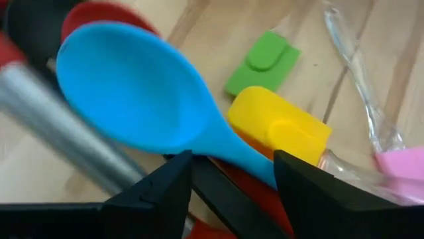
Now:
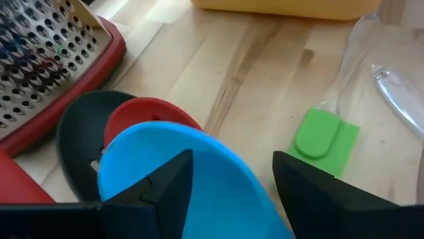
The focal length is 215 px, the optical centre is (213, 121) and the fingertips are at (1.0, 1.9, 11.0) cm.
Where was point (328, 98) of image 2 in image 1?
[282, 24]
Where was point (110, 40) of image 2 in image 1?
out of view
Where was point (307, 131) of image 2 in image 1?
[259, 48]
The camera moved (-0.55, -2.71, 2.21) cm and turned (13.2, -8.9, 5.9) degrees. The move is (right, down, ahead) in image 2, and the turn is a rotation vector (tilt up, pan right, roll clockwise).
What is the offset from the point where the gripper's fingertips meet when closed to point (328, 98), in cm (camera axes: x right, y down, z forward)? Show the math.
In image 1: (282, 24)
Lens distortion: small
Corrected for the turn = (282, 24) rotated by (-13.2, 8.9, -5.9) degrees = (306, 67)
Parallax in y = 67 - 98 = -31 px
Pixels from centre = 67 - 121 = -54 px
Depth = (focal length × move down - pixels from centre × move ahead) / parallax = (215 × (-2.71) - (-54) × 2.21) / (-31) = (-582.65 - (-119.34)) / (-31) = -463.31 / (-31) = 14.9 cm
Right of the camera = (x - centre x) × depth / focal length = (328 - 213) × 14.9 / 215 = 8.0 cm
Down from the camera = (y - centre y) × depth / focal length = (98 - 121) × 14.9 / 215 = -1.6 cm
Offset = (right, down, depth) - fingertips = (8.0, -1.6, 14.9) - (1.0, 1.9, 11.0) = (7.0, -3.5, 3.9) cm
Is that point where the fingertips would close? no
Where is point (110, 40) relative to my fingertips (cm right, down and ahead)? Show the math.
In image 1: out of view, so can't triangulate
Depth by eye ≈ 19.4 cm
Right of the camera = (x - centre x) × depth / focal length = (110 - 213) × 19.4 / 215 = -9.3 cm
Down from the camera = (y - centre y) × depth / focal length = (40 - 121) × 19.4 / 215 = -7.3 cm
Offset = (right, down, depth) - fingertips = (-9.3, -7.3, 19.4) - (1.0, 1.9, 11.0) = (-10.3, -9.2, 8.4) cm
Is that point where the fingertips would close? no
